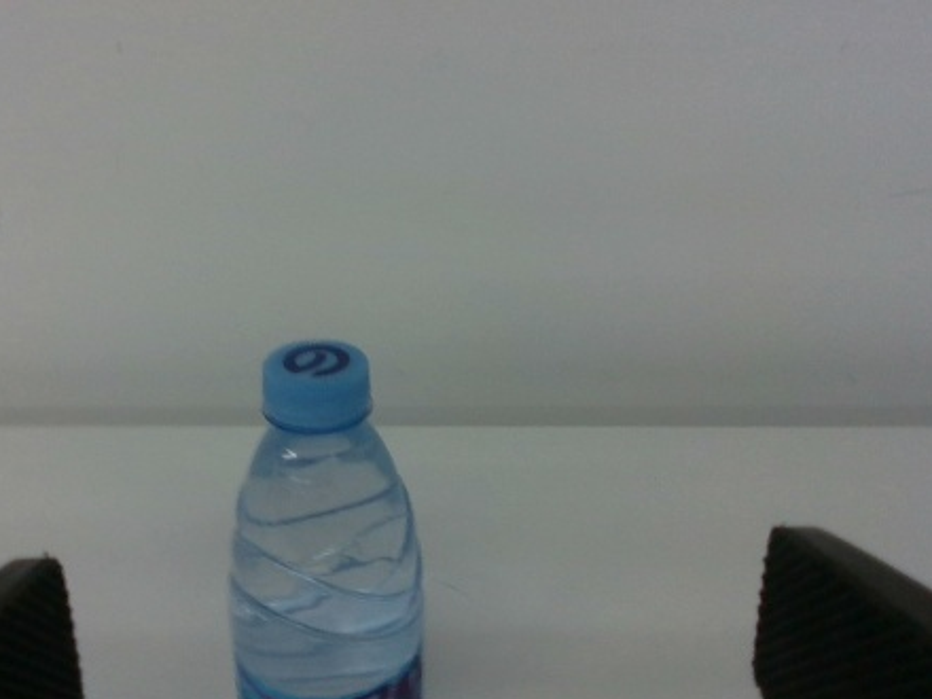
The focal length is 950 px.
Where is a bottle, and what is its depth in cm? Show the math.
Location: (325, 581)
Edge pixels: (231, 551), (418, 551)
Apparent size = 418 - 231 = 187 px
Actual size ≈ 5.7 cm
Depth = focal length · actual size / apparent size = 950 · 5.7 / 187 = 29.0 cm
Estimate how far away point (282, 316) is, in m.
0.564
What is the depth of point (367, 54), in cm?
49.3
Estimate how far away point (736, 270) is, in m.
0.545
